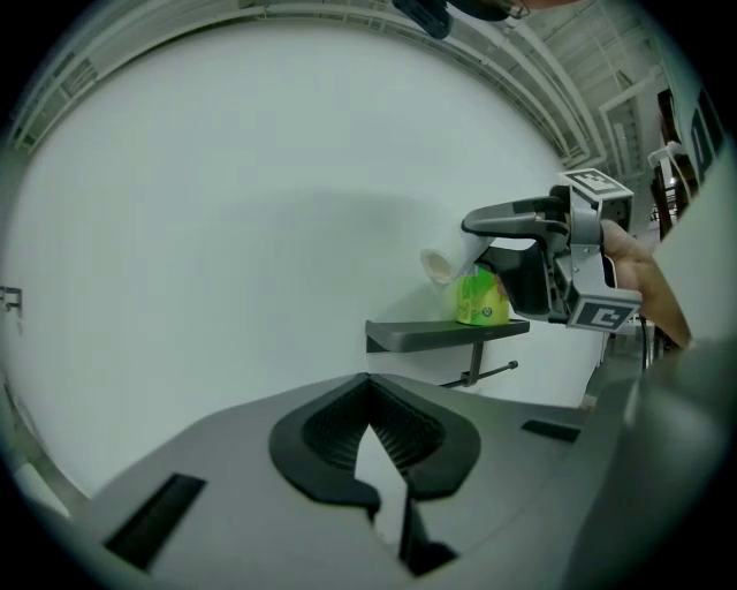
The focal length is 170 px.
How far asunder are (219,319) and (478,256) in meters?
0.350

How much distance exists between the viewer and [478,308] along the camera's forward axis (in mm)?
236

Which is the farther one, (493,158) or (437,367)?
(493,158)

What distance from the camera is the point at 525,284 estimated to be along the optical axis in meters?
0.163

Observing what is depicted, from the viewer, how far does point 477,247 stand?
175 mm

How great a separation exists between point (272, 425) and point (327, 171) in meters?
0.317

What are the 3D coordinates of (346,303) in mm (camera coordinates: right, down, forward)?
(-32, 15, 248)

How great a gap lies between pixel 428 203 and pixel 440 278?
0.181 meters

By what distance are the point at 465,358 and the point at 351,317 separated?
24.6 cm

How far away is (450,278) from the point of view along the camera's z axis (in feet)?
0.619

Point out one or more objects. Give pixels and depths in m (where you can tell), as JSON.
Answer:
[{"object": "holder bar", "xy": [487, 372]}, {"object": "shelf", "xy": [443, 335], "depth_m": 0.180}]

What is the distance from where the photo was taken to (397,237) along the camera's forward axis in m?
0.275

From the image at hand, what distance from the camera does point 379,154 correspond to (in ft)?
0.894

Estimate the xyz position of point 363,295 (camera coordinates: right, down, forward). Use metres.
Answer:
(-0.007, 0.004, 0.255)

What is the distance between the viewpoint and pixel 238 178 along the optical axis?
0.673ft

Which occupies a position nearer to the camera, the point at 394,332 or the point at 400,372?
the point at 394,332

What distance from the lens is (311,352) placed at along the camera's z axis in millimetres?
232

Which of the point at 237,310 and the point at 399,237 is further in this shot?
the point at 399,237
